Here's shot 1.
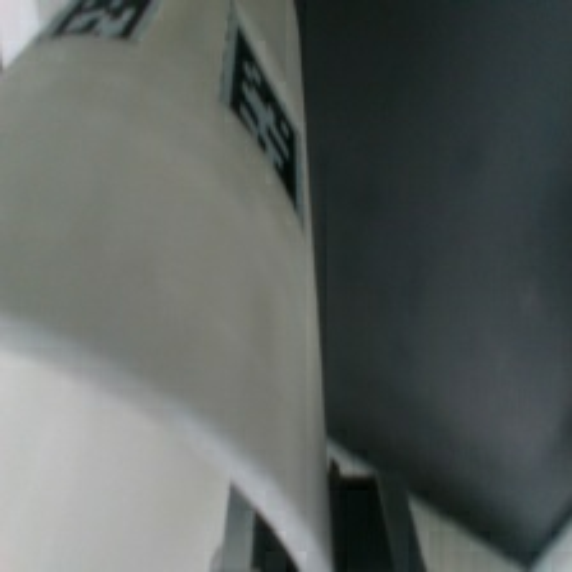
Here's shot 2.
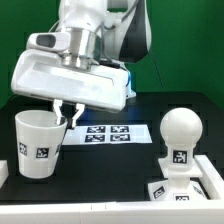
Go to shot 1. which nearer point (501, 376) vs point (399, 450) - point (501, 376)
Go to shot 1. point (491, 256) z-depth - 16.3 cm
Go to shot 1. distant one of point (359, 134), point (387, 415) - point (387, 415)
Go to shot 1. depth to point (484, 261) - 16.5 cm
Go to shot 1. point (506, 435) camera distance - 20.1 cm
